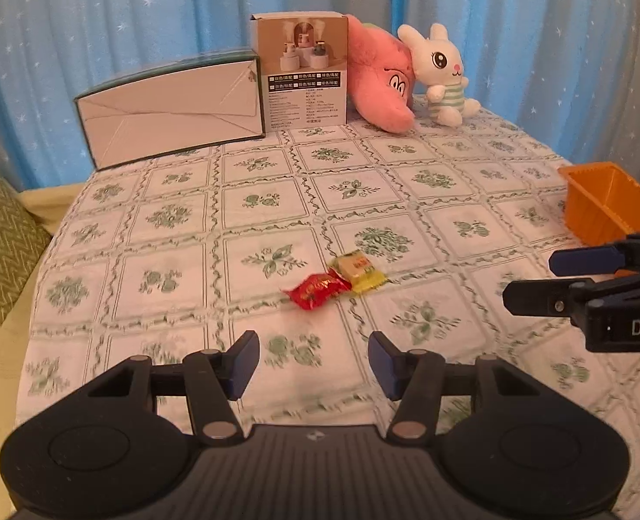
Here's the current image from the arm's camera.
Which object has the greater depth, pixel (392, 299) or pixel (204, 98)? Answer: pixel (204, 98)
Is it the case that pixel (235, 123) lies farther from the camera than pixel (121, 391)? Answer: Yes
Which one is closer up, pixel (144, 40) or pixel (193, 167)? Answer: pixel (193, 167)
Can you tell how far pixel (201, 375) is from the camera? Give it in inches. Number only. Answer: 3.2
